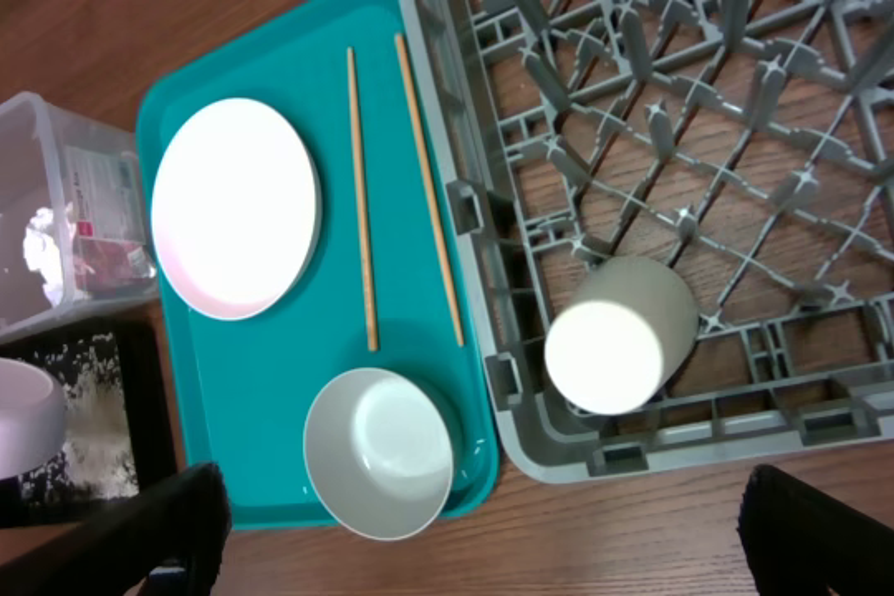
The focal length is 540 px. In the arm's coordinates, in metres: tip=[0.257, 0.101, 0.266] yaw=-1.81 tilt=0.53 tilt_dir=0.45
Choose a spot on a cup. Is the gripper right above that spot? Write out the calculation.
Cup: pixel (621, 338)
Spot straight below the gripper: (608, 363)
Error right in the picture ~ 0.006 m
Error up in the picture ~ 0.013 m
Picture right, in the arm's axes = (cos(yaw), sin(yaw)) = (cos(-1.81), sin(-1.81)) = (-0.237, -0.972)
Picture up, in the arm's axes = (-sin(yaw), cos(yaw)) = (0.972, -0.237)
Move = error right * picture right + error up * picture up = 0.006 * (-0.237, -0.972) + 0.013 * (0.972, -0.237) = (0.011, -0.009) m
Goal = tip + move = (0.257, 0.101) + (0.011, -0.009) = (0.268, 0.092) m
Distance to move = sqrt(0.011**2 + (-0.009)**2) = 0.014 m
Lined up (within 0.02 m)? 0.014 < 0.02, so yes
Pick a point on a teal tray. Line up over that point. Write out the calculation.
Teal tray: pixel (257, 365)
Spot straight below the gripper: (608, 363)
Error right in the picture ~ -0.316 m
Error up in the picture ~ -0.036 m
Picture right, in the arm's axes = (cos(yaw), sin(yaw)) = (cos(-1.81), sin(-1.81)) = (-0.237, -0.972)
Picture up, in the arm's axes = (-sin(yaw), cos(yaw)) = (0.972, -0.237)
Move = error right * picture right + error up * picture up = -0.316 * (-0.237, -0.972) + (-0.036) * (0.972, -0.237) = (0.040, 0.316) m
Goal = tip + move = (0.257, 0.101) + (0.040, 0.316) = (0.297, 0.417) m
Distance to move = sqrt(0.040**2 + 0.316**2) = 0.319 m
Lined up to begin with (within 0.02 m)? 0.319 >= 0.02, so no
